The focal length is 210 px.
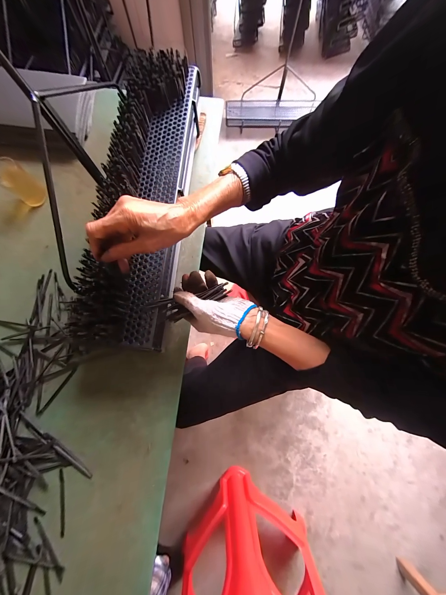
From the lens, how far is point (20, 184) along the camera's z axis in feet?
1.48

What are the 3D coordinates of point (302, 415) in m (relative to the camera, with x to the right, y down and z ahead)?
(0.370, 0.546, 0.968)

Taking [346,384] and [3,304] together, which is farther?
[3,304]

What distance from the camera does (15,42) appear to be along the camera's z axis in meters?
0.78

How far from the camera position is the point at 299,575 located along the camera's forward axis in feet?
2.86

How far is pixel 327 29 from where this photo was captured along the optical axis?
4.052ft

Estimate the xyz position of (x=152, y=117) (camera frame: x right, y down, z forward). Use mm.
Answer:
(-144, -365, 425)

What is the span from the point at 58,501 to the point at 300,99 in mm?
1911

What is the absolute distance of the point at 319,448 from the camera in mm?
940

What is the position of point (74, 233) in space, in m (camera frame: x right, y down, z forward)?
(-0.348, -0.150, 0.490)

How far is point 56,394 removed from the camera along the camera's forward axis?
40.6 centimetres

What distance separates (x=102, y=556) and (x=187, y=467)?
1.944ft

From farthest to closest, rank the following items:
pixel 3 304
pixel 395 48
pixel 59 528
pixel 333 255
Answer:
pixel 3 304, pixel 59 528, pixel 333 255, pixel 395 48

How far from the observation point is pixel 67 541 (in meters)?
0.36

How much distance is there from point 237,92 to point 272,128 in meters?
0.46

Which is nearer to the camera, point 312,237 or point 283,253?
point 312,237

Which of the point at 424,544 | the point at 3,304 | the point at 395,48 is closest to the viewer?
the point at 395,48

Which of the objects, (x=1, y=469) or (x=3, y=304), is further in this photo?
(x=3, y=304)

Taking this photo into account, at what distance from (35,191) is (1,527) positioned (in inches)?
25.38

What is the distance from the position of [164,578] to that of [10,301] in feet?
3.06

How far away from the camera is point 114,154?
373 mm

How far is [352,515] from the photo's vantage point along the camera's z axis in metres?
0.89

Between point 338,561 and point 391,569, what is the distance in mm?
237
